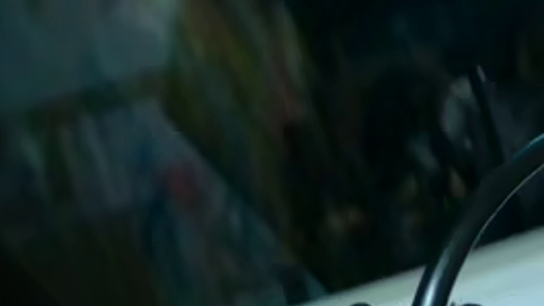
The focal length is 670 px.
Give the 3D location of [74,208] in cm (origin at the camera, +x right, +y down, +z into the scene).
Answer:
(-18.0, 5.1, 69.1)

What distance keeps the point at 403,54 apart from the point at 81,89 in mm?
304

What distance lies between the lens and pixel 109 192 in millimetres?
683

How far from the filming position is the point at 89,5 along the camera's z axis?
26.00 inches

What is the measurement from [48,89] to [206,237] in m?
0.202

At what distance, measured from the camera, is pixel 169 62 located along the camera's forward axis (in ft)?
2.150

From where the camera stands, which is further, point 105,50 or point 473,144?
point 105,50

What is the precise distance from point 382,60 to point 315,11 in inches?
3.09

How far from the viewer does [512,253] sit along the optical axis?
1.950ft

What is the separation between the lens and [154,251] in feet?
2.239

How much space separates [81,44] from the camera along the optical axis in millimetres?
667

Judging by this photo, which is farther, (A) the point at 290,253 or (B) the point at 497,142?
(A) the point at 290,253

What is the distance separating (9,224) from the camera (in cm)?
70.4

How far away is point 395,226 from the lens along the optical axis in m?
0.640

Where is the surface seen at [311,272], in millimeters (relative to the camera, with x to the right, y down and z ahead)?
(40, 114, 659)

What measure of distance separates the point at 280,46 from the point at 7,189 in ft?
0.959

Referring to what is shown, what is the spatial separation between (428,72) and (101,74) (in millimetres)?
306

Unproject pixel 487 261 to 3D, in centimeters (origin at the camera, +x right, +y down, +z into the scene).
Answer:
(19.9, 10.2, 59.8)

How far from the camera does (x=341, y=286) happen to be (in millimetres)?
655

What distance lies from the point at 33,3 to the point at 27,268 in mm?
251

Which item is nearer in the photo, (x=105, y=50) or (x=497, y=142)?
(x=497, y=142)
